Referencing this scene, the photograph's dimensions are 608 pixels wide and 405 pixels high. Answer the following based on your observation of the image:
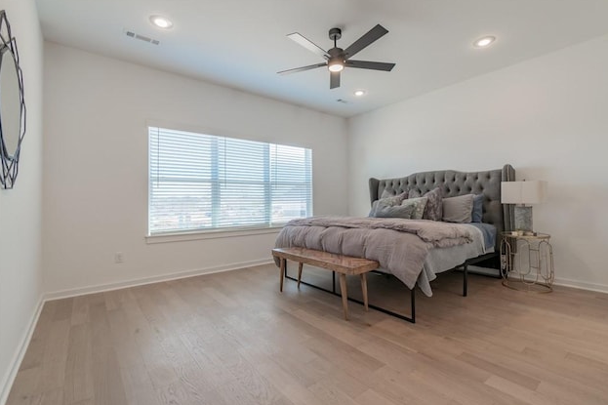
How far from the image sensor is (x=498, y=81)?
3.74m

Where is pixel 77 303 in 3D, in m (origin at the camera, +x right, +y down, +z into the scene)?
(-2.25, 1.01, 2.84)

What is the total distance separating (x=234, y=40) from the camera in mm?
2982

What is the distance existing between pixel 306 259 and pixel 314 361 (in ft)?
3.49

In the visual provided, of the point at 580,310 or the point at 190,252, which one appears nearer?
the point at 580,310

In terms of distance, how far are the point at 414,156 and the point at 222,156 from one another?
3.12 meters

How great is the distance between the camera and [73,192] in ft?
10.3

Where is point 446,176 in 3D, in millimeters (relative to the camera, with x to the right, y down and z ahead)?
(2130, -394, 4211)

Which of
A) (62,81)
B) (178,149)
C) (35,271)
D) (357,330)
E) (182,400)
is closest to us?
(182,400)

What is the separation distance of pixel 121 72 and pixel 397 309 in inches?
159

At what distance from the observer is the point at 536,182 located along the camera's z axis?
3.02 meters

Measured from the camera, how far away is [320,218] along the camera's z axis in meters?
3.52

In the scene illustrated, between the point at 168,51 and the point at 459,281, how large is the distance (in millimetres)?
4370

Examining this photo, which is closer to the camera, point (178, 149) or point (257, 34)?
point (257, 34)

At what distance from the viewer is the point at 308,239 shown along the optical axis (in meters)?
3.14

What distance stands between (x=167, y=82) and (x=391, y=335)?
3.91 meters

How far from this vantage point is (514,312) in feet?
8.13

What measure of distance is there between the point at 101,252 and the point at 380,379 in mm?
3245

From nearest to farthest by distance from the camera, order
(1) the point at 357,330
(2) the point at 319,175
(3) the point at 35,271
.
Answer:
(1) the point at 357,330 → (3) the point at 35,271 → (2) the point at 319,175

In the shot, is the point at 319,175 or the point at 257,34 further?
the point at 319,175

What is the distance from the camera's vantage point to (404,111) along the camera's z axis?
488 cm

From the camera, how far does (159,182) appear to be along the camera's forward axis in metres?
3.68

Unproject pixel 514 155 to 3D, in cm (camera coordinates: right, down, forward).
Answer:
(273, -61, 364)
